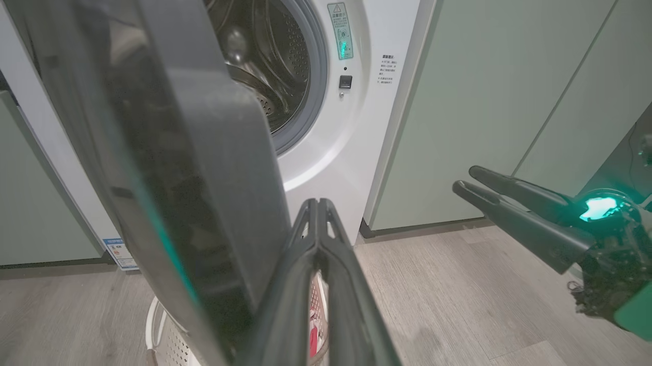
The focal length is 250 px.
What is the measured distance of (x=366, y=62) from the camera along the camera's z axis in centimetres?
42.2

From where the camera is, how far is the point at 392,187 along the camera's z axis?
62.2 cm

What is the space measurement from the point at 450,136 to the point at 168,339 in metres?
0.69

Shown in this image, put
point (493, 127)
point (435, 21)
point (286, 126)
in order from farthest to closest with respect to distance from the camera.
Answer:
point (493, 127) → point (286, 126) → point (435, 21)

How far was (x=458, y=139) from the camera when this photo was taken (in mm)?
576

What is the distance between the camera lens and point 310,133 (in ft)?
1.63

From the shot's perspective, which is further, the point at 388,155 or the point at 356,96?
the point at 388,155

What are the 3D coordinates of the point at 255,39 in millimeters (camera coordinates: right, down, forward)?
(-194, -385, 704)

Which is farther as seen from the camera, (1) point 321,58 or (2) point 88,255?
(2) point 88,255

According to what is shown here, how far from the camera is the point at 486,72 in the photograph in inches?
19.03

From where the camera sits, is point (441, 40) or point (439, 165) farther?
point (439, 165)

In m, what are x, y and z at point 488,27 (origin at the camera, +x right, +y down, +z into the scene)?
(0.286, -0.259, 0.428)

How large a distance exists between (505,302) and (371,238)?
0.40 meters

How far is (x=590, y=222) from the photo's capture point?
6.28 inches

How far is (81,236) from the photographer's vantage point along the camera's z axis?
0.52 metres

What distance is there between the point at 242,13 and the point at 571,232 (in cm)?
79.0

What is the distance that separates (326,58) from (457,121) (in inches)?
12.63

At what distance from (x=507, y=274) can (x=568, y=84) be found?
543 millimetres

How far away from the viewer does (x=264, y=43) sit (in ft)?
2.34

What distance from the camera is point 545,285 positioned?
717 mm

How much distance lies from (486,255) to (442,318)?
0.996 ft

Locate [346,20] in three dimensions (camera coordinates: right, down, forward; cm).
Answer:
(3.4, -24.0, 38.5)

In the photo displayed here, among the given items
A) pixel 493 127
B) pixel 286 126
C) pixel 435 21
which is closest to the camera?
pixel 435 21
